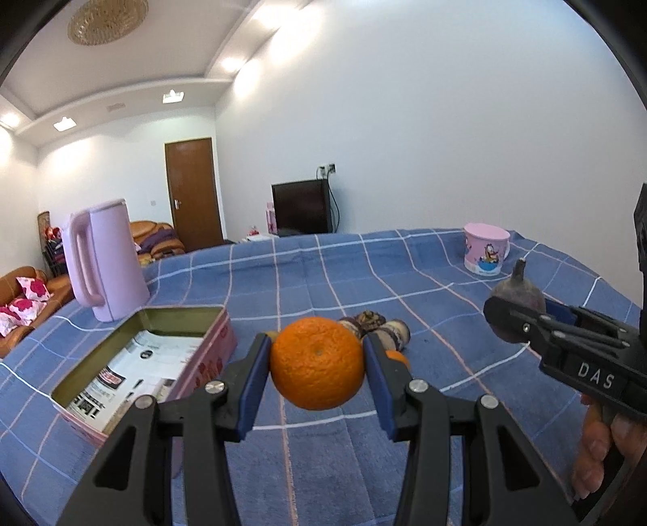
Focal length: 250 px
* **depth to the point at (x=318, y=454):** 0.14 meters
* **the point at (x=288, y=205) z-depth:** 2.03 meters
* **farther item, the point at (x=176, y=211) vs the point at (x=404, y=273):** The point at (x=176, y=211)
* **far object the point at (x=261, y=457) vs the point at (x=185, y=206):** The point at (x=185, y=206)
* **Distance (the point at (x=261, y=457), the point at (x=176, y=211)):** 4.38 meters
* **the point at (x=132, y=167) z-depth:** 2.92 meters
